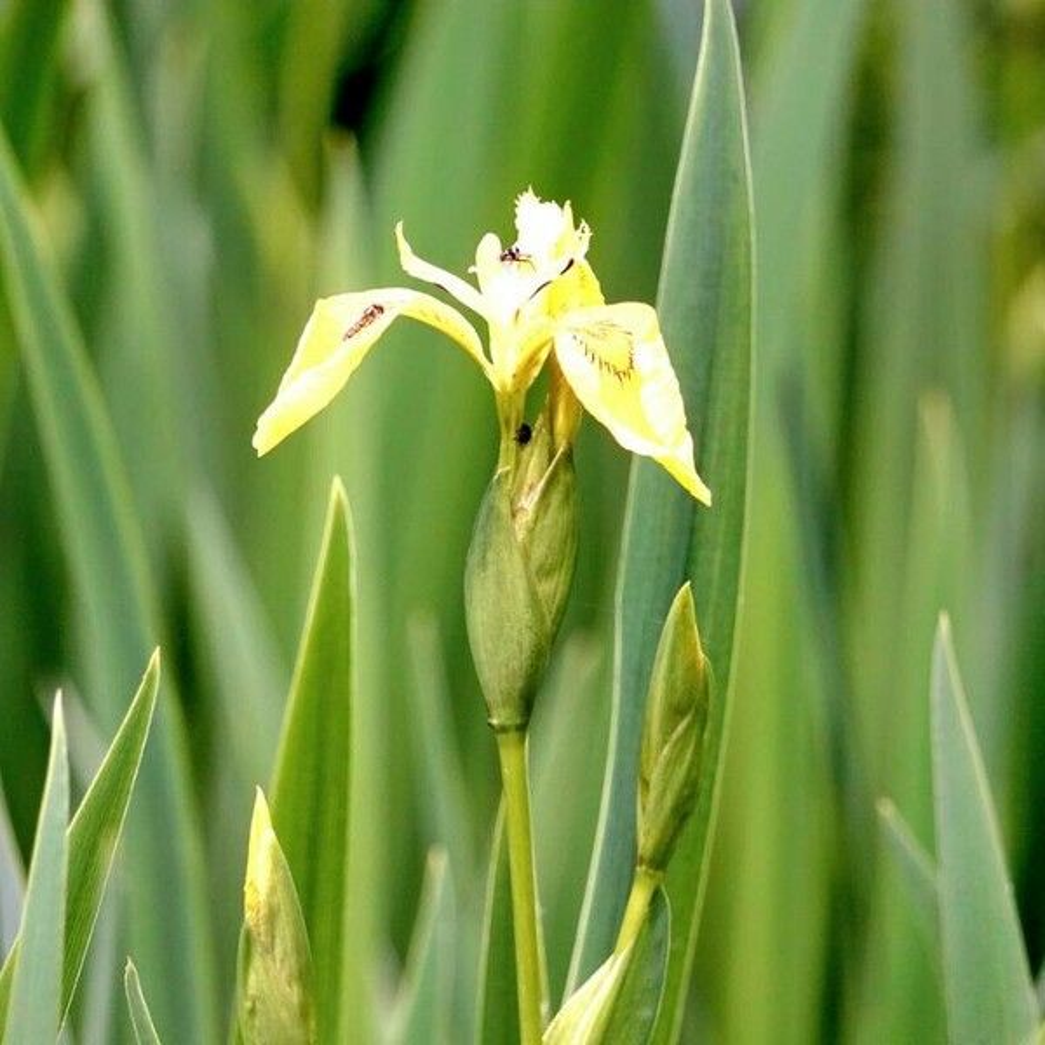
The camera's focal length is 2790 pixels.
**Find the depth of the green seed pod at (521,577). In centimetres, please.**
It's 55.0 centimetres away.

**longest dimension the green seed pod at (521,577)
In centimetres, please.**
I'd put the green seed pod at (521,577) at 6.2 centimetres.

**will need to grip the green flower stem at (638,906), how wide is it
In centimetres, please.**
It measures about 0.4 centimetres.

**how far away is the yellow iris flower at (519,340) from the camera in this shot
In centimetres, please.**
Approximately 54.8 centimetres.

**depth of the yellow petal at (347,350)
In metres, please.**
0.520 metres.

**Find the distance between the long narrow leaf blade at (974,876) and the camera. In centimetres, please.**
That's 60.4 centimetres.

